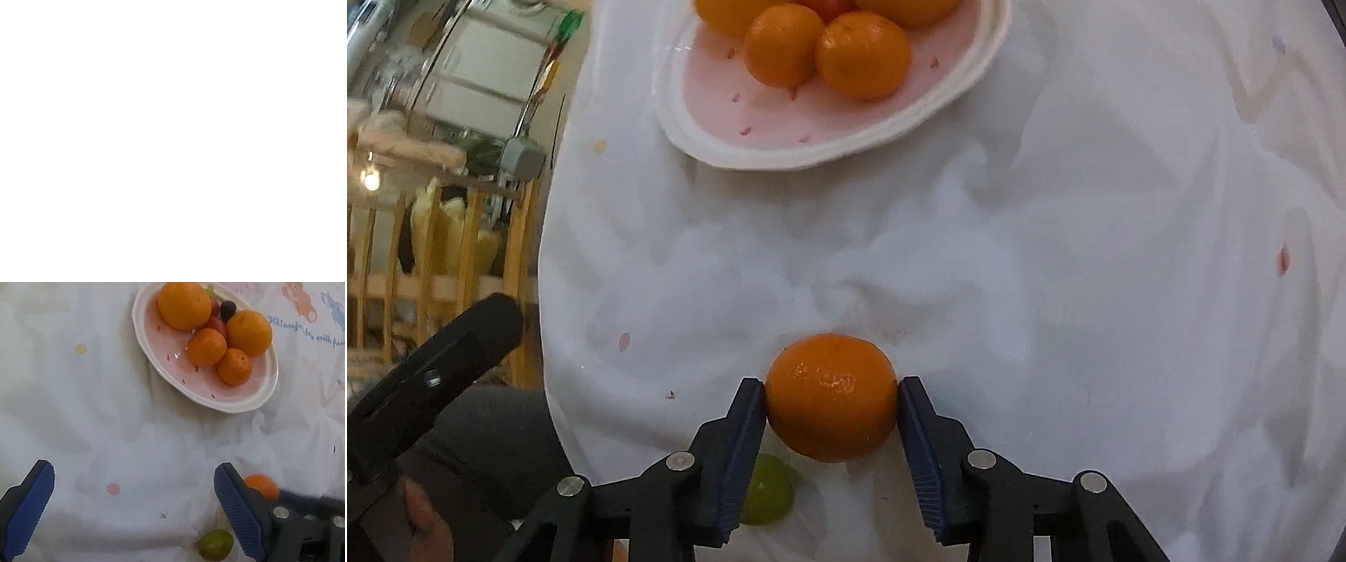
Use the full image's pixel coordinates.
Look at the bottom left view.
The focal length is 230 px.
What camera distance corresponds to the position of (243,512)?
84 millimetres

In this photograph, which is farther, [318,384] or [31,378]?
[318,384]

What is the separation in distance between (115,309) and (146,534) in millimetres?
225

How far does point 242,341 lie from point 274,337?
9.8cm

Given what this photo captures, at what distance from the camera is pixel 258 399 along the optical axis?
251mm

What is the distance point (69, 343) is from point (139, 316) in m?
0.081

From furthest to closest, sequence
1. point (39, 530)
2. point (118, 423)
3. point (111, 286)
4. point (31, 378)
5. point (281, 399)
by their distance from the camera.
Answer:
1. point (281, 399)
2. point (111, 286)
3. point (118, 423)
4. point (31, 378)
5. point (39, 530)

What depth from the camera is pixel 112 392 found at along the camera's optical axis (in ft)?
0.670

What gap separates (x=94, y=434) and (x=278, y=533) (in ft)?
0.524

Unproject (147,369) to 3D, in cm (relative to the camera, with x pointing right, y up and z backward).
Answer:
(-2.4, 5.3, -22.7)

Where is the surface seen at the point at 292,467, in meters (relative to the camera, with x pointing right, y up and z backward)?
(0.148, -0.057, -0.253)

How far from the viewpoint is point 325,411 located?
311 mm

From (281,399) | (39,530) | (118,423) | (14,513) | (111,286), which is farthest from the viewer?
(281,399)

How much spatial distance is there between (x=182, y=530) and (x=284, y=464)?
0.147m

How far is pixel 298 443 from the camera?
10.54 inches

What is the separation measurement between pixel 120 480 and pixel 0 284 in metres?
0.281

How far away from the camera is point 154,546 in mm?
174

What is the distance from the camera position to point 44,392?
16.8 centimetres

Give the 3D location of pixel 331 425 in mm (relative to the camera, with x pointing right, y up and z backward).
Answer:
(253, -11, -303)

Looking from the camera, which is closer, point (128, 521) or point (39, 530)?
point (39, 530)

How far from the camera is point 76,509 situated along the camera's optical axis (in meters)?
0.158

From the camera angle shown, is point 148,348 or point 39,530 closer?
point 39,530

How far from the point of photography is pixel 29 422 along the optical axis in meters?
0.161
